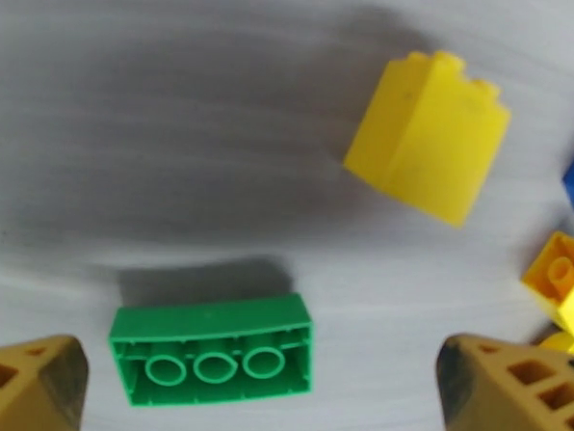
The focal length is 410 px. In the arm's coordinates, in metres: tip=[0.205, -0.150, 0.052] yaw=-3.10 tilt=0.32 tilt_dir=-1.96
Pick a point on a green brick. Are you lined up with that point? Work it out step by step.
Green brick: pixel (244, 350)
Going straight down, the gripper lands at: (247, 315)
Gap right in the picture ~ 0.000 m
Gap up in the picture ~ -0.012 m
Picture right, in the arm's axes = (cos(yaw), sin(yaw)) = (cos(-3.10), sin(-3.10)) = (-0.999, -0.042)
Picture up, in the arm's axes = (-sin(yaw), cos(yaw)) = (0.042, -0.999)
Move = gap right * picture right + gap up * picture up = 0.000 * (-0.999, -0.042) + (-0.012) * (0.042, -0.999) = (-0.001, 0.012) m
Goal = tip + move = (0.205, -0.150) + (-0.001, 0.012) = (0.204, -0.138) m
Distance to move = sqrt((-0.001)**2 + 0.012**2) = 0.012 m
Lined up (within 0.02 m)? 0.012 < 0.02, so yes
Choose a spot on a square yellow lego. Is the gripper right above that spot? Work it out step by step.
Square yellow lego: pixel (431, 132)
Going straight down, the gripper lands at: (247, 315)
Gap right in the picture ~ 0.047 m
Gap up in the picture ~ 0.057 m
Picture right, in the arm's axes = (cos(yaw), sin(yaw)) = (cos(-3.10), sin(-3.10)) = (-0.999, -0.042)
Picture up, in the arm's axes = (-sin(yaw), cos(yaw)) = (0.042, -0.999)
Move = gap right * picture right + gap up * picture up = 0.047 * (-0.999, -0.042) + 0.057 * (0.042, -0.999) = (-0.045, -0.059) m
Goal = tip + move = (0.205, -0.150) + (-0.045, -0.059) = (0.160, -0.209) m
Distance to move = sqrt((-0.045)**2 + (-0.059)**2) = 0.074 m
Lined up (within 0.02 m)? 0.074 >= 0.02, so no
